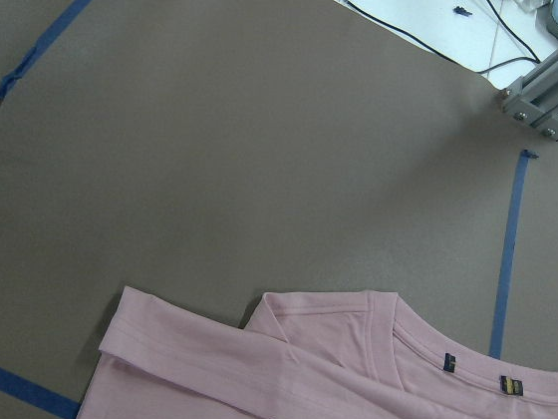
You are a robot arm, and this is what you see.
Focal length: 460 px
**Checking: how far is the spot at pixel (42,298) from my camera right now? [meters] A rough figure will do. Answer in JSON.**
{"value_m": 0.27}

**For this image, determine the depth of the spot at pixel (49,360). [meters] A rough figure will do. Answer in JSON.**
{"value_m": 0.26}

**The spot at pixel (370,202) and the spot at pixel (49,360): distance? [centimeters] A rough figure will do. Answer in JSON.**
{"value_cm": 25}

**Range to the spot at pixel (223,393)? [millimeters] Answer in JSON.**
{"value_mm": 275}

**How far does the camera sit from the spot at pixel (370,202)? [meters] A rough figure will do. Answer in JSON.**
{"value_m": 0.37}

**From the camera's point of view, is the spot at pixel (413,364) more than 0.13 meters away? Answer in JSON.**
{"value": true}

